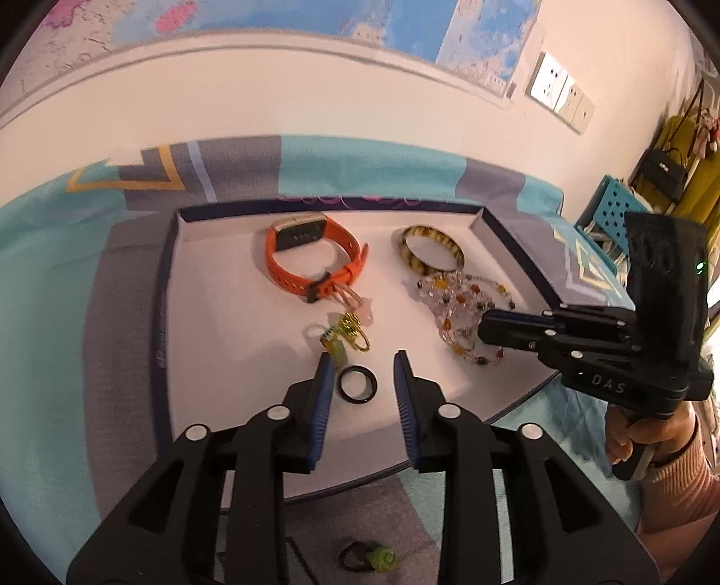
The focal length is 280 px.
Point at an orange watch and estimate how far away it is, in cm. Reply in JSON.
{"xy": [286, 234], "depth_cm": 18.6}
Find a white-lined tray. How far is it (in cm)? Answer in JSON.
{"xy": [241, 338], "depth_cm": 14.5}
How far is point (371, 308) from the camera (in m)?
0.183
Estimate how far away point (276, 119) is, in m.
0.228
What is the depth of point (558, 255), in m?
0.329
